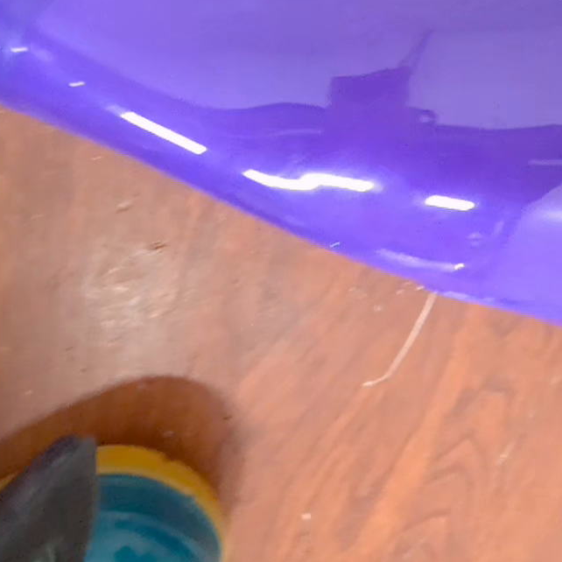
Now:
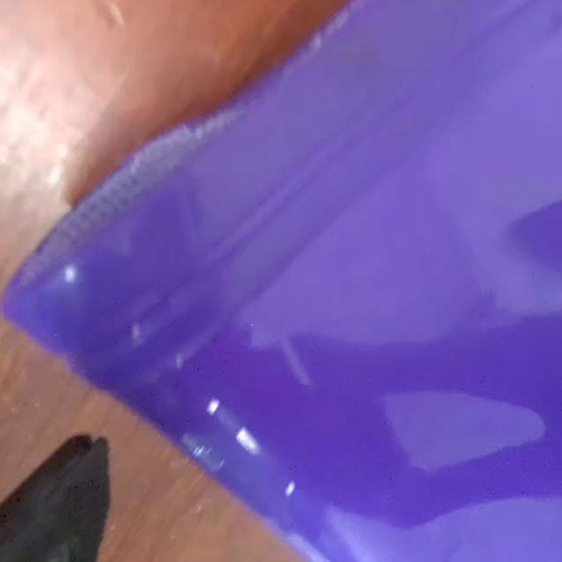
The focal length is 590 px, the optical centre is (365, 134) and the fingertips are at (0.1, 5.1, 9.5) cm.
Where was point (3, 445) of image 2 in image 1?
[26, 263]
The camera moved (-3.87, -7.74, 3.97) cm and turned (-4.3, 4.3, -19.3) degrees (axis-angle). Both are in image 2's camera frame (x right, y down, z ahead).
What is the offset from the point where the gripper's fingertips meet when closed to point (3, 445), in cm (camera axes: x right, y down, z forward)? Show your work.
In image 1: (26, 263)
Lens distortion: small
Corrected for the turn = (26, 263) rotated by (4.3, -4.3, 19.3) degrees = (-50, 92)
Parallax in y = 92 - 445 = -353 px
Pixels from centre = 92 - 134 = -42 px
Depth = (focal length * move down - pixels from centre * move ahead) / parallax = (590 * (-7.74) - (-42) * 3.97) / (-353) = (-4566.6 - (-166.74)) / (-353) = -4399.86 / (-353) = 12.5 cm
Right of the camera ~ -7.7 cm
Down from the camera ~ 6.2 cm
Offset = (right, down, depth) - fingertips = (-7.7, 6.2, 12.5) - (0.1, 5.1, 9.5) = (-7.8, 1.1, 3.0) cm
Between the fingers? no
